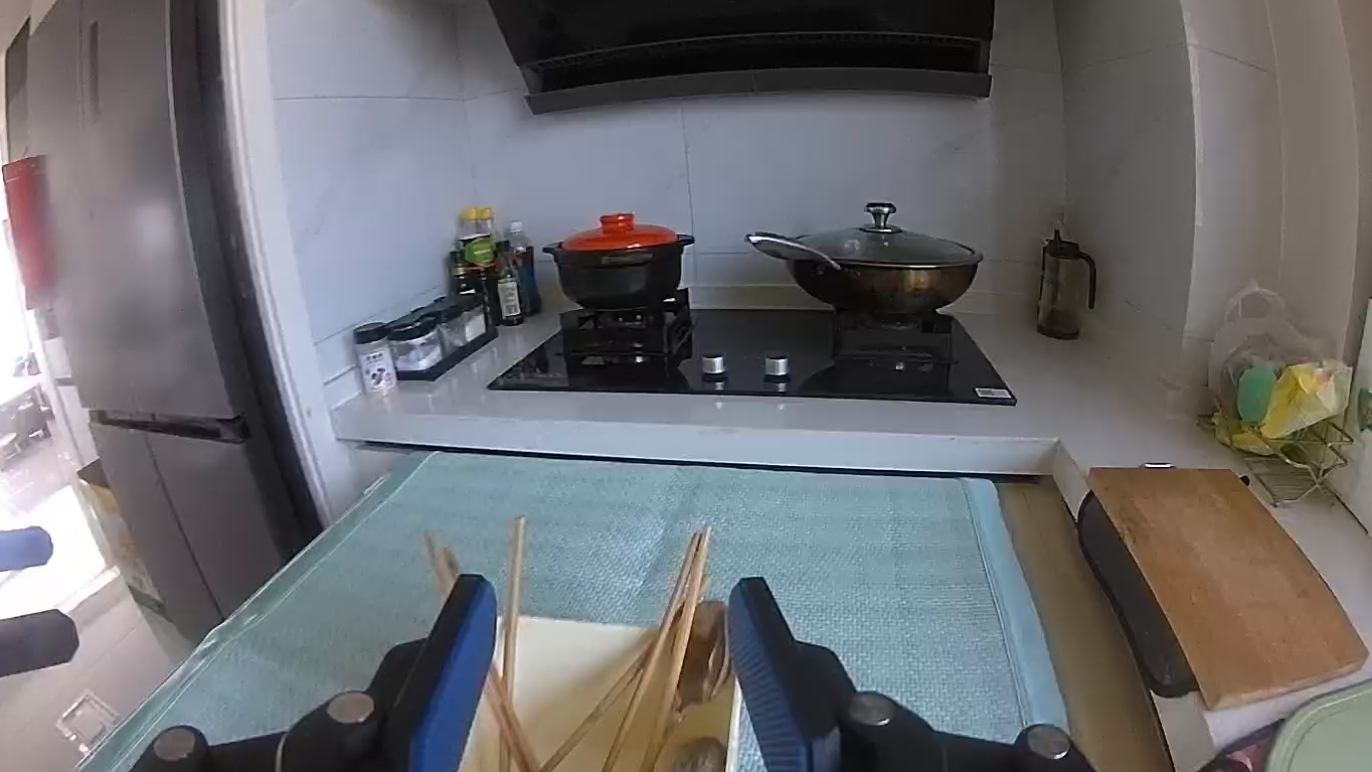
Pretend the robot grabs the fridge seen at (x=163, y=370) and brings it to the red-lidded pot seen at (x=616, y=266). Does the gripper carry it left or right in the frame?
=> Right
Would the gripper, opening to 50cm, be too small for the red-lidded pot seen at (x=616, y=266)? (Y/N)
=> N
